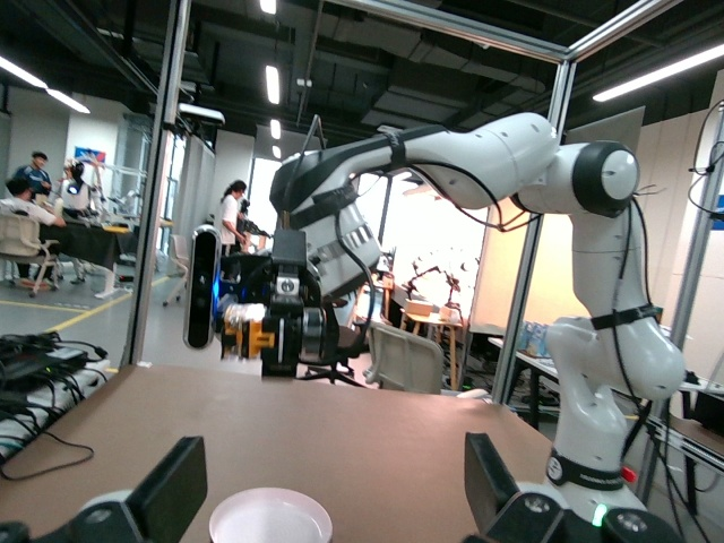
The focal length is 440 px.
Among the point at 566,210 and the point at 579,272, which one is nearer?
the point at 566,210

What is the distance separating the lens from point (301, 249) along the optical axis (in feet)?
1.42

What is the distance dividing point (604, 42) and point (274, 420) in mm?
1495

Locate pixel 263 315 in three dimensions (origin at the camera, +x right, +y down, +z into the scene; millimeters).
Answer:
(-92, 35, 393)

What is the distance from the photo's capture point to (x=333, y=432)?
43.21 inches

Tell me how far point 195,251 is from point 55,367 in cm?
94.5

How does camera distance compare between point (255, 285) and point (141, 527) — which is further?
point (255, 285)

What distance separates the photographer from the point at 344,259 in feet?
1.71

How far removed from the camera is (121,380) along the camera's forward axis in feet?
3.95

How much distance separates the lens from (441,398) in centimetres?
150.7

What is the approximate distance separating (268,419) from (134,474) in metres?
0.38

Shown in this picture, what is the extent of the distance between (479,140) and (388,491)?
0.68 m

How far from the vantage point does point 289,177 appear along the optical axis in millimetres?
541

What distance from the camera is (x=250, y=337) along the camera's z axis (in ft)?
1.26

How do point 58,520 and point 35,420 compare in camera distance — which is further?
point 35,420

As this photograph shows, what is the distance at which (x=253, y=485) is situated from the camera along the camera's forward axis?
0.81m

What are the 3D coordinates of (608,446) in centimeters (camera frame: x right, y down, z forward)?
(43.4, 30.4, 77.8)

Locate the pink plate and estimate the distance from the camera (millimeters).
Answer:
(272,518), 721 millimeters
